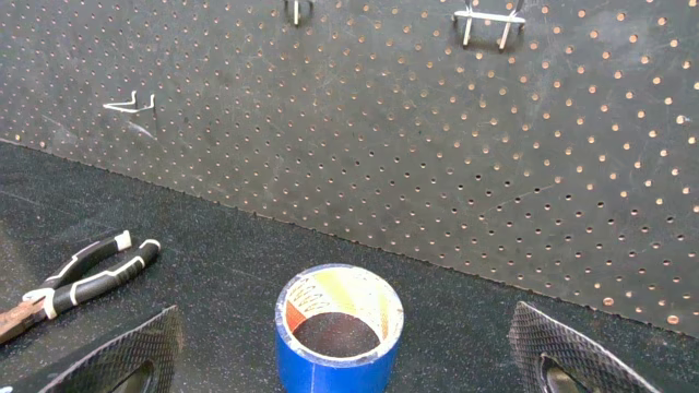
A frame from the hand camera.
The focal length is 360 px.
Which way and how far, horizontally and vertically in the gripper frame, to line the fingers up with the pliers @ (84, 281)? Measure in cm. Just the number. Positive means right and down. -21.8, 12.2
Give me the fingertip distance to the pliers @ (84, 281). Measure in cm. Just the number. 28.9
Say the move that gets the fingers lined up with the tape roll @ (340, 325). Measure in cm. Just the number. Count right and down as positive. -0.9, 16.0
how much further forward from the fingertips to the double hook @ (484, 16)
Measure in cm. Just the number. 24.8
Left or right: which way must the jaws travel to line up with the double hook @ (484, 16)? right
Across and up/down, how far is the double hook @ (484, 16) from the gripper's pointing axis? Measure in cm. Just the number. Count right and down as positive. 10.4, -6.8
